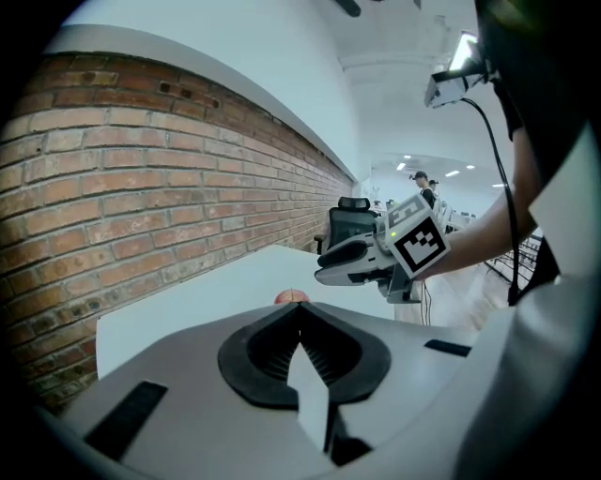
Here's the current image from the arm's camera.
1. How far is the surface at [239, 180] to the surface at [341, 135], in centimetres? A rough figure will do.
118 centimeters
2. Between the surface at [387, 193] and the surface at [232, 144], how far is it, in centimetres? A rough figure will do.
462 centimeters
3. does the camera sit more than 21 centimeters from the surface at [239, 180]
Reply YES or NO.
YES
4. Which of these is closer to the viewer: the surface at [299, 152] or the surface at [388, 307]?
the surface at [388, 307]
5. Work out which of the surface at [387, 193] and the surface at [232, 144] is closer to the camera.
the surface at [232, 144]
